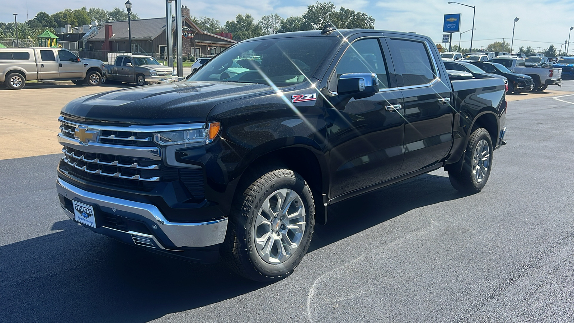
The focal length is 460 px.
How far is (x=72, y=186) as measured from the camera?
3.44m

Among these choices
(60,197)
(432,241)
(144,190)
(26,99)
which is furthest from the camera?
(26,99)

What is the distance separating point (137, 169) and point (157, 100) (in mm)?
512

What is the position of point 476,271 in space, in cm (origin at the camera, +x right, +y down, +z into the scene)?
(156, 90, 380)

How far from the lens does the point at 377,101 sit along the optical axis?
14.0 feet

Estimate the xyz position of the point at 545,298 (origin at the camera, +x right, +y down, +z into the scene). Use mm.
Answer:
(1874, 996, 3365)

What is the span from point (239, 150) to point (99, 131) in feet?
3.19

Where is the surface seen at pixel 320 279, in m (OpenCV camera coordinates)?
(0.27, 0.93, 3.65)

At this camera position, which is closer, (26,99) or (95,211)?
(95,211)

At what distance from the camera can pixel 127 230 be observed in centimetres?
310

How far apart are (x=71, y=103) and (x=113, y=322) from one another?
173cm

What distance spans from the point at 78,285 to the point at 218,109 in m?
1.73

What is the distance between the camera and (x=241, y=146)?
3.18 metres

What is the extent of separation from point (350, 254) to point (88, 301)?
215 centimetres

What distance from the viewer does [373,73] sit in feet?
12.5

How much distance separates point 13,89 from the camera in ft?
71.0

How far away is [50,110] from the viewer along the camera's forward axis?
14070 mm

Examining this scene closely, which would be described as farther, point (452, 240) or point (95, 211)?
point (452, 240)

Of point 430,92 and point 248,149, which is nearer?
point 248,149

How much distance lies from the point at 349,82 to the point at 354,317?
1.78 metres

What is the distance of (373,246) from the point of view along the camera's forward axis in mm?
4316

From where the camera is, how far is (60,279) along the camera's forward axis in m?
3.56

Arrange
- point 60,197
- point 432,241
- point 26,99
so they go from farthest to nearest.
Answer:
1. point 26,99
2. point 432,241
3. point 60,197
